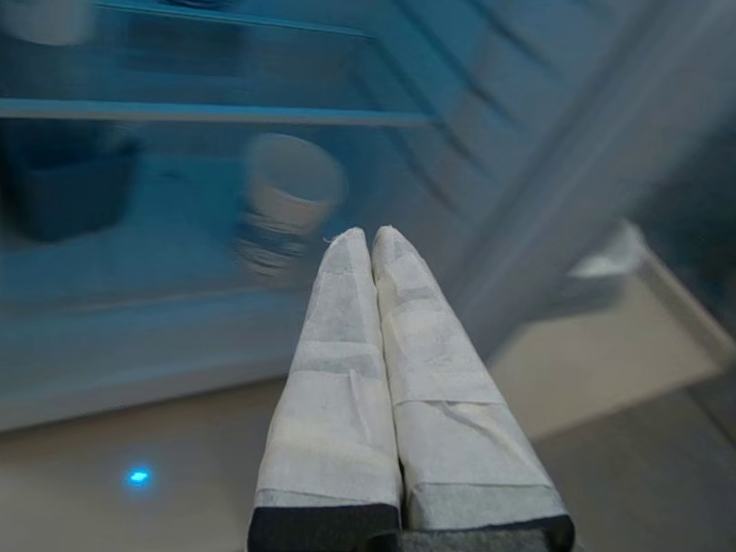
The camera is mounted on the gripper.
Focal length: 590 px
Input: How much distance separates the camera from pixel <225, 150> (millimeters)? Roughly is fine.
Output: 545 mm
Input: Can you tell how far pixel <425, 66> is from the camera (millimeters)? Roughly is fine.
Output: 417 mm
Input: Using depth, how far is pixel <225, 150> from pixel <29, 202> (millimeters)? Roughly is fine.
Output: 196 mm
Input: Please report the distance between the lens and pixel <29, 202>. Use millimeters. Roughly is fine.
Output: 392 mm
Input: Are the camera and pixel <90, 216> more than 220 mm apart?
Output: Yes
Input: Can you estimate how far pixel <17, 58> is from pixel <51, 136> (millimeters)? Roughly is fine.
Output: 58 mm
